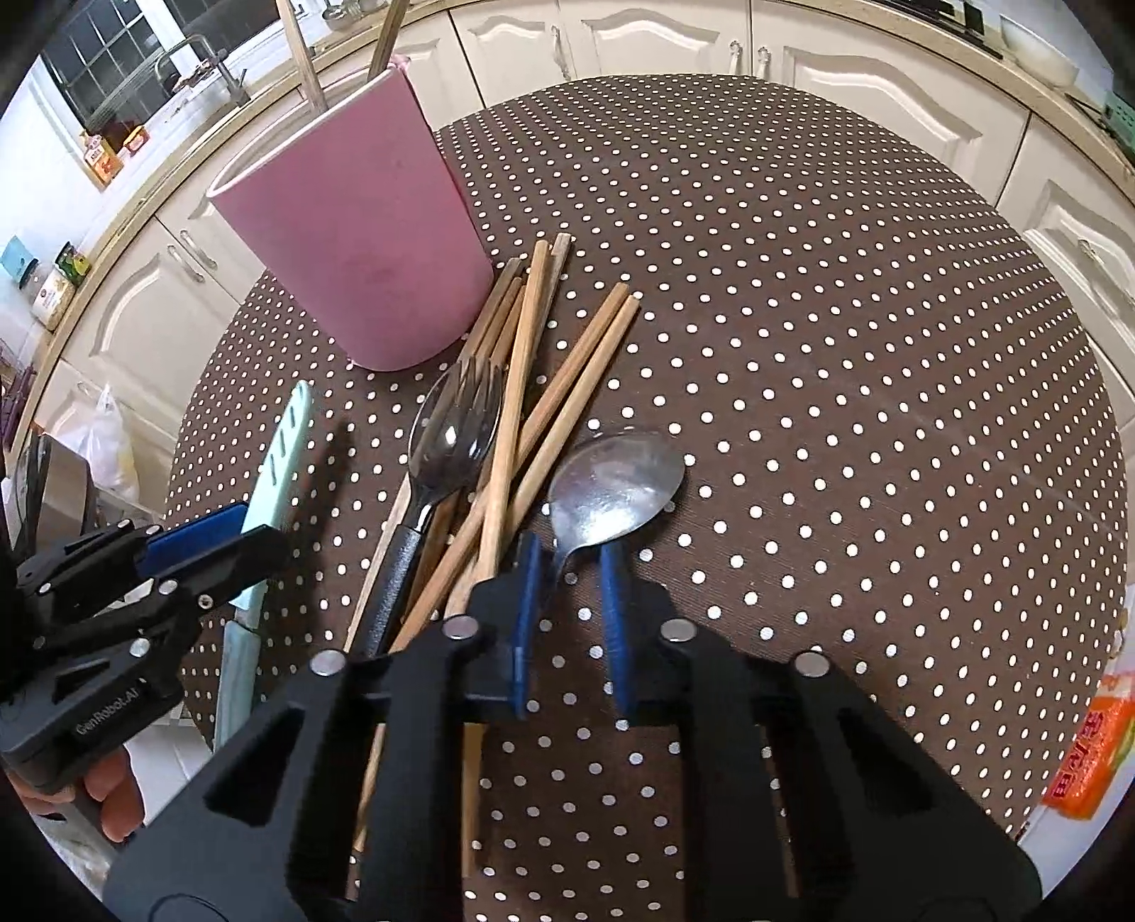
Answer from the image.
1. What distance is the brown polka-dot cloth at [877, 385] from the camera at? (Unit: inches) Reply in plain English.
The camera sees the brown polka-dot cloth at [877, 385] at a depth of 5 in.
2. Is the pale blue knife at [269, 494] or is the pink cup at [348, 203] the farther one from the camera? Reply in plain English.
Between the pink cup at [348, 203] and the pale blue knife at [269, 494], the one that lies farther from the camera is the pale blue knife.
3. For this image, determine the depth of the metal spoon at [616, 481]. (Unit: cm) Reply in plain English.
From the viewpoint of this photo, the metal spoon at [616, 481] is 13 cm away.
